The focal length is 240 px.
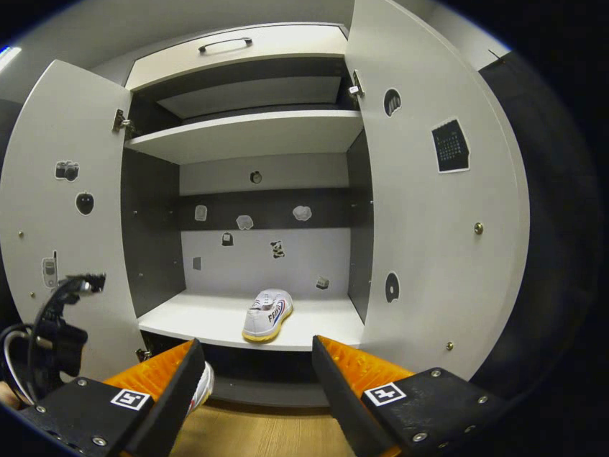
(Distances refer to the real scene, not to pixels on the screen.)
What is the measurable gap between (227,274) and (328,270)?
11.78 inches

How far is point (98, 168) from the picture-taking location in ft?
0.902

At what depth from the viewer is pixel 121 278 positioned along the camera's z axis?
1.105ft

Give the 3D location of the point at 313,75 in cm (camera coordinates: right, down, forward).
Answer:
(4.5, -39.9, 42.3)

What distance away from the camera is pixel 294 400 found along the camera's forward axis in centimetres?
40.3

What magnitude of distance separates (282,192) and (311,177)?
93mm

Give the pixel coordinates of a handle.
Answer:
[223, 42]

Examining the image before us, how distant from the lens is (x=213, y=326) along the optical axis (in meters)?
0.419

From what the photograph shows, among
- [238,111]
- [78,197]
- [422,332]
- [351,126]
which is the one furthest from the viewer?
[238,111]

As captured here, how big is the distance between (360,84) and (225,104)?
0.419m

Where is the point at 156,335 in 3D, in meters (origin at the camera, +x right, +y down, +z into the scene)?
(-0.352, 0.306, 0.424)

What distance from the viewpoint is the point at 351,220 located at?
600mm

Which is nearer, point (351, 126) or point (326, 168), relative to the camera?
point (351, 126)

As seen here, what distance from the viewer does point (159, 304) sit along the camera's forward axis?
1.576 ft

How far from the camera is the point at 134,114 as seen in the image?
1.169 feet

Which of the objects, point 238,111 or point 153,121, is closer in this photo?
point 153,121

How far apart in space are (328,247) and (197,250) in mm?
389

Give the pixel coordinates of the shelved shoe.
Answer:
(267, 314)

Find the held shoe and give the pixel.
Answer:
(203, 387)

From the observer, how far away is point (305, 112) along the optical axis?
36.3 cm
